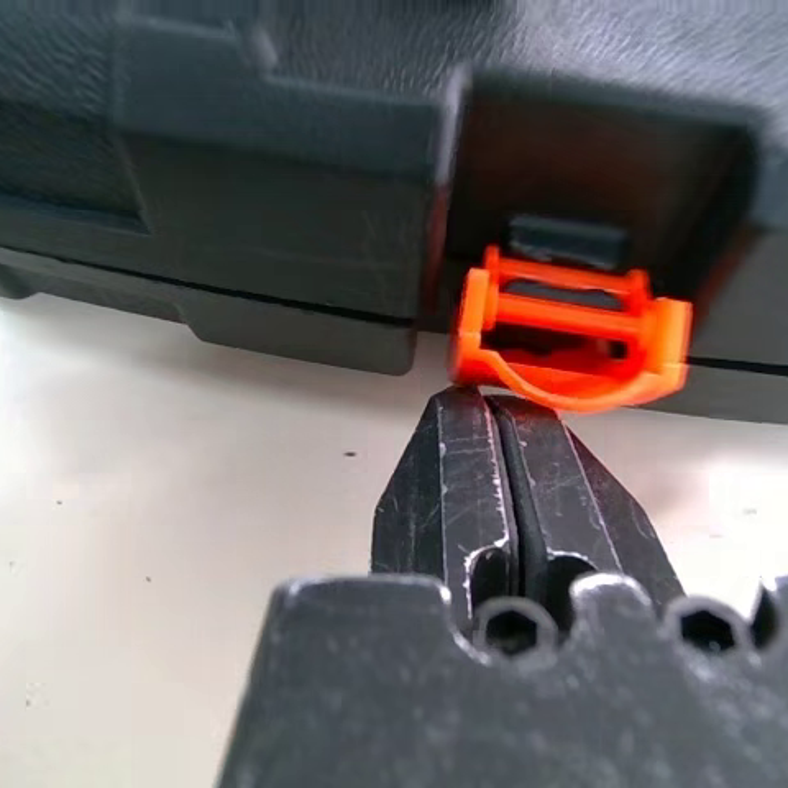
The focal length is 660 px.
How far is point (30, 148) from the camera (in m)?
0.080
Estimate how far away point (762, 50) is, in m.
0.076
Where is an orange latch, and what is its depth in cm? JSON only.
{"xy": [575, 324], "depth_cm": 8.2}
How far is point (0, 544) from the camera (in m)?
0.108
